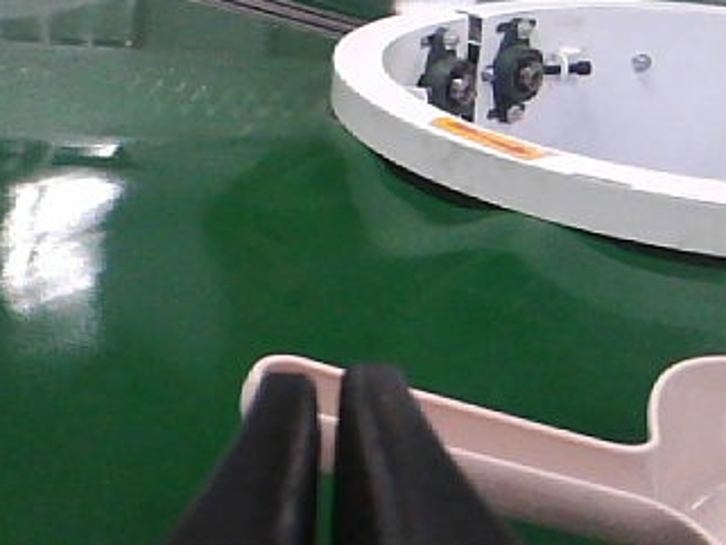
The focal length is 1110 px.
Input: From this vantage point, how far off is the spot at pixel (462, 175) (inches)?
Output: ~27.1 inches
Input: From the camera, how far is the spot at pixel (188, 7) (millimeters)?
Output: ~1170 millimeters
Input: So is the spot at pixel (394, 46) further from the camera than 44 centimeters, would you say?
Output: yes
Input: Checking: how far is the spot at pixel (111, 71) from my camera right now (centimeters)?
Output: ~91.3 centimeters
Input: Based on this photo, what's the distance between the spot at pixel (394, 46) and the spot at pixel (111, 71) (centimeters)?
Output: ~23.7 centimeters
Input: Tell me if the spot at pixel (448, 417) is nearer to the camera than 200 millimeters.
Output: no
